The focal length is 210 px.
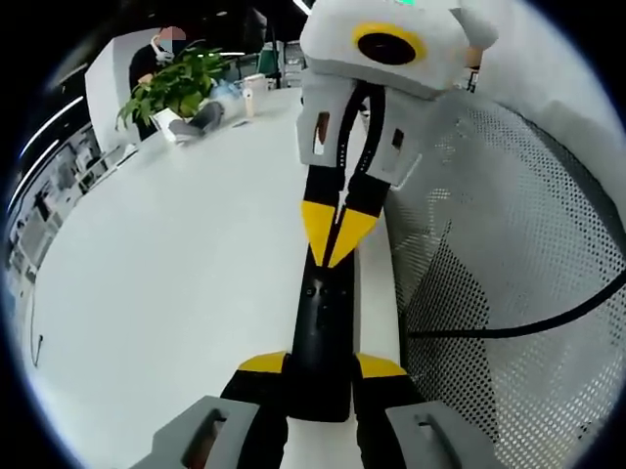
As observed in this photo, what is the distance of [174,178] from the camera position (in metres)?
0.29

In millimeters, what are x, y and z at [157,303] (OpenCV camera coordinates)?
(-156, 47, 143)

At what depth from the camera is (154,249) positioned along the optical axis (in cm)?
18.3

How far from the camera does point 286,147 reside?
1.079 feet

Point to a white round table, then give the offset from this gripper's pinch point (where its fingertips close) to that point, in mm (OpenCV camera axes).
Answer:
(176, 254), offset (-155, -49, 55)

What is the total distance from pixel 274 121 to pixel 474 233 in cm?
52.6

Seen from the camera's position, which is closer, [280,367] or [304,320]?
[280,367]

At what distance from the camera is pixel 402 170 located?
0.11m

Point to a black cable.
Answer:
(529,328)

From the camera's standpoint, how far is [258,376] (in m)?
0.07

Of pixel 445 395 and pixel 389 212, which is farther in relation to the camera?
pixel 389 212

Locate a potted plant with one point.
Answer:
(174, 83)

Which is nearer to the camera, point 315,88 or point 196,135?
point 315,88

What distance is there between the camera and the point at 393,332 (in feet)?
0.44

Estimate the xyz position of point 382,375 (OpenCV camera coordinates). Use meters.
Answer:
(0.026, 0.056, 0.079)

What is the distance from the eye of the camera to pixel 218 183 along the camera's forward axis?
261mm

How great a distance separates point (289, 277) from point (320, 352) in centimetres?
6.9

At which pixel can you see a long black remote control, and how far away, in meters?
(321, 322), 0.124 meters

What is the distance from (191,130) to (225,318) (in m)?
0.51

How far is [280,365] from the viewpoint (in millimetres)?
86

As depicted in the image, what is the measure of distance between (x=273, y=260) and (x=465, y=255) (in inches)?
6.41
